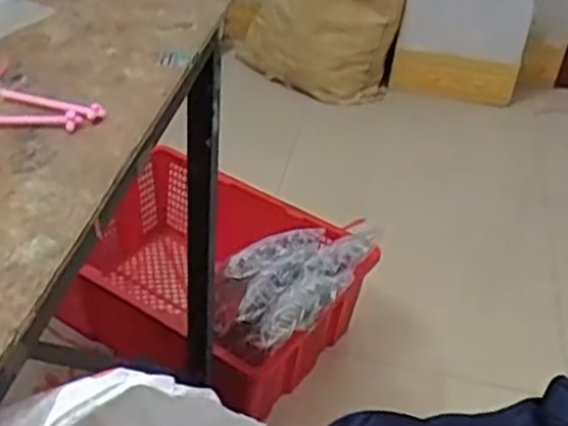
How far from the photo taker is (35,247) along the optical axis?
0.455m

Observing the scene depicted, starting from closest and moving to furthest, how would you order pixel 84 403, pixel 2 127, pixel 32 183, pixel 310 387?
1. pixel 84 403
2. pixel 32 183
3. pixel 2 127
4. pixel 310 387

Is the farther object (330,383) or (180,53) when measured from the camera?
(330,383)

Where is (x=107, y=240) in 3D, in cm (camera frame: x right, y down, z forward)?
(-33.8, 5.3, 149.5)

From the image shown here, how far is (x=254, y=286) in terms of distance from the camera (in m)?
1.132

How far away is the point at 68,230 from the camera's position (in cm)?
46.9

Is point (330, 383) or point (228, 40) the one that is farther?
point (228, 40)

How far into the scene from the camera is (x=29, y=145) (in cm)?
53.8

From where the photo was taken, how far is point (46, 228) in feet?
1.542

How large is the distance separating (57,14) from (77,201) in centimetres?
30.9

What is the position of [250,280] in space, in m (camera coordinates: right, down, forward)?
(-0.049, 0.099, 1.147)

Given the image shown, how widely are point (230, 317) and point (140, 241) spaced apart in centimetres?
49.9

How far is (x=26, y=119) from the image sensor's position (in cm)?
56.6

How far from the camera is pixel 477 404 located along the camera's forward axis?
143.4cm

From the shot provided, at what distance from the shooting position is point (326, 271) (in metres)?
1.197

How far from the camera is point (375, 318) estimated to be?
1.467 meters

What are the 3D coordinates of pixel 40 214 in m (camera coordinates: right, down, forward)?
(-0.150, 0.001, 0.481)

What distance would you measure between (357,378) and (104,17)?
87.8 centimetres

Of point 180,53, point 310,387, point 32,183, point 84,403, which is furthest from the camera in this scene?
point 310,387

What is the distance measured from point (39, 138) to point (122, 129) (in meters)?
0.058

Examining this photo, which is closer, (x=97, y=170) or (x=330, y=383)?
(x=97, y=170)

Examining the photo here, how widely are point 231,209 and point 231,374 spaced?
1.264ft

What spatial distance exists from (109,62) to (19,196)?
0.651 feet
